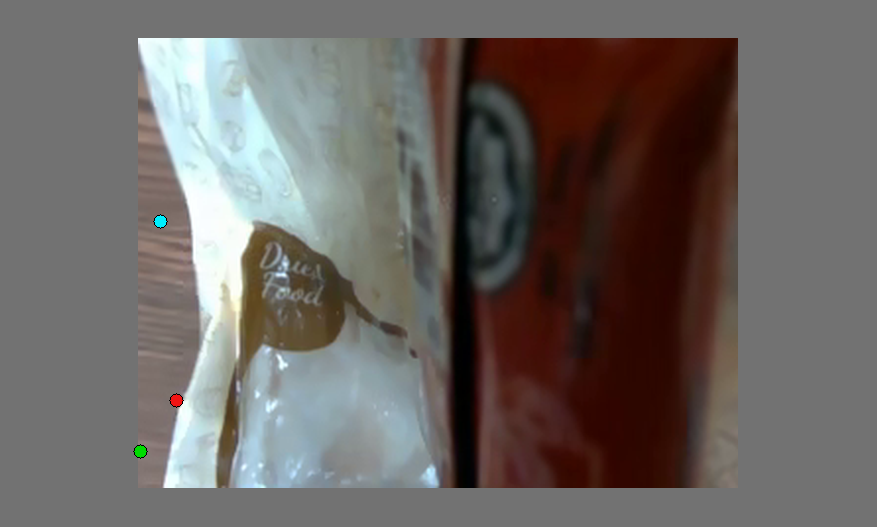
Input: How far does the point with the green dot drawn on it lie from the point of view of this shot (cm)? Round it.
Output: About 27 cm.
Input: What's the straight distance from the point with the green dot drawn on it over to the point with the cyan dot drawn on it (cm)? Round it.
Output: About 9 cm.
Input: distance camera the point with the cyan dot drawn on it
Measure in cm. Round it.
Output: About 23 cm.
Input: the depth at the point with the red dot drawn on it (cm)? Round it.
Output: About 25 cm.
